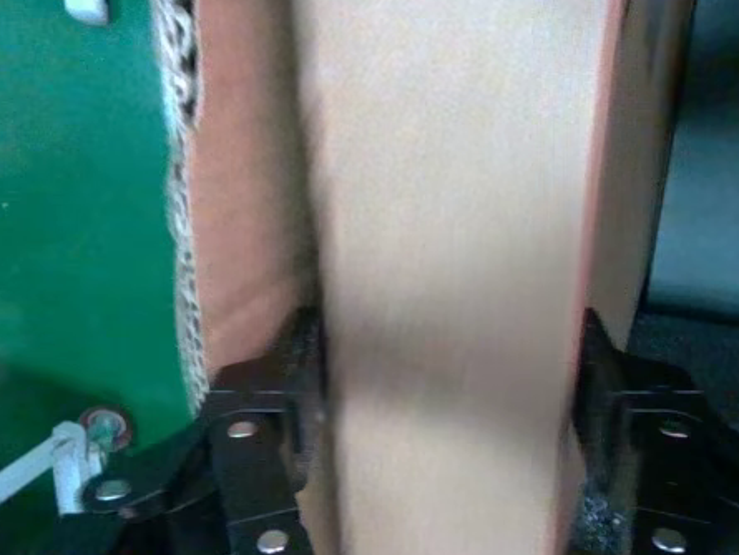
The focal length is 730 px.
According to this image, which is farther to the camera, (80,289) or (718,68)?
(80,289)

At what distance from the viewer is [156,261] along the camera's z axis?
5.066ft

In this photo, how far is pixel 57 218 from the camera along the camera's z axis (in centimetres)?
161.6

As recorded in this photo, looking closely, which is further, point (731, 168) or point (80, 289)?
point (80, 289)

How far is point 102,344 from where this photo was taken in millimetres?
1715

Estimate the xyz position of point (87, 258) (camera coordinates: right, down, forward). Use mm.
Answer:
(-626, -41, 1623)

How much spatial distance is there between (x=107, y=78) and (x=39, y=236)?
45.0cm

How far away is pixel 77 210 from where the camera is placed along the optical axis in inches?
62.17

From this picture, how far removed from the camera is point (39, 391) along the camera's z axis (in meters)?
1.880

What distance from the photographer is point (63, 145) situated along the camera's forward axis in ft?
5.007

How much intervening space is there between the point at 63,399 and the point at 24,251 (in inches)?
15.85

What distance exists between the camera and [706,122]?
0.302 m

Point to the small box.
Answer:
(445,329)

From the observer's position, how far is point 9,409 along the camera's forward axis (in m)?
1.963

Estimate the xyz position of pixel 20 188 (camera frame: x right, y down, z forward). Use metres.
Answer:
(-0.772, -0.195, 1.627)

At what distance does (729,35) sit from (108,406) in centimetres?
174.8

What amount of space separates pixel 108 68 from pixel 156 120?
13.2 cm
